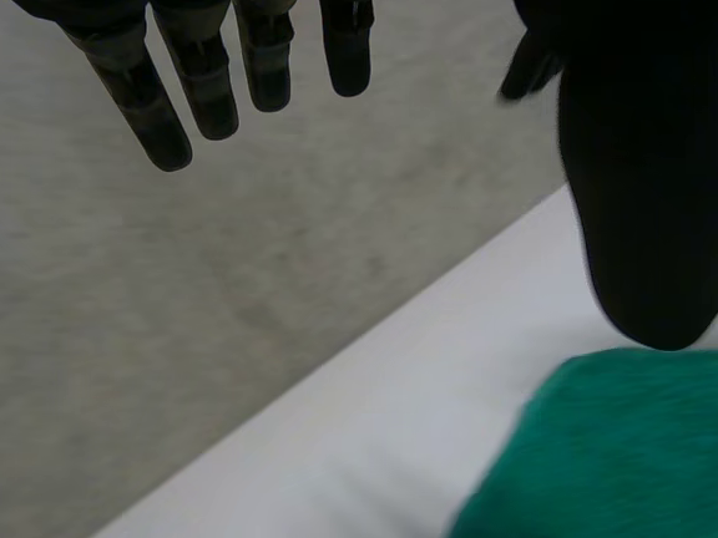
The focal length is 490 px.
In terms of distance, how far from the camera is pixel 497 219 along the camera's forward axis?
31.26 inches

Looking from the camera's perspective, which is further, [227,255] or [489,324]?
[227,255]

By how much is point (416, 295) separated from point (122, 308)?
387 mm

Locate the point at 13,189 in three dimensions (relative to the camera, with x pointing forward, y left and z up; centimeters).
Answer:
(51.6, 36.5, 8.4)

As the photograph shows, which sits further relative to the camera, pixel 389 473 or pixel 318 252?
pixel 318 252

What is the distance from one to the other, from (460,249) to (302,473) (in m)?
0.452

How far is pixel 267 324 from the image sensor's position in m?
0.627

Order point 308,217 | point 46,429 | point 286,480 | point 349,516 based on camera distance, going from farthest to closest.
point 308,217 > point 46,429 > point 286,480 > point 349,516

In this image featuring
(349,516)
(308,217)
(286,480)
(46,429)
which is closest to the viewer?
(349,516)

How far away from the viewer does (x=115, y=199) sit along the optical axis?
1.832 ft

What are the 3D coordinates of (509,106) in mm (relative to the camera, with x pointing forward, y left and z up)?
(814, -250, 271)

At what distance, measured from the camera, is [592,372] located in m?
0.267

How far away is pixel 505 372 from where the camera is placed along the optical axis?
389 mm

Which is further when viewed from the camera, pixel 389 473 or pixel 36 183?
pixel 36 183

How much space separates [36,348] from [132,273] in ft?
0.405

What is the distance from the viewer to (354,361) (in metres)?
0.596

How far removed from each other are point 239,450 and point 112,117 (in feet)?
1.321

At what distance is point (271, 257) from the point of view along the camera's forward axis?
2.077 ft

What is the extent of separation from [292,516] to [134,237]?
0.367 metres

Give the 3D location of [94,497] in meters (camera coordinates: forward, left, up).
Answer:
(0.536, 0.294, -0.254)

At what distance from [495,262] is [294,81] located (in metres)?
0.362

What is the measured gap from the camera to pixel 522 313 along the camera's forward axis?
472mm

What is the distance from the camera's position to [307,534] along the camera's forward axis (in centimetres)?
33.2
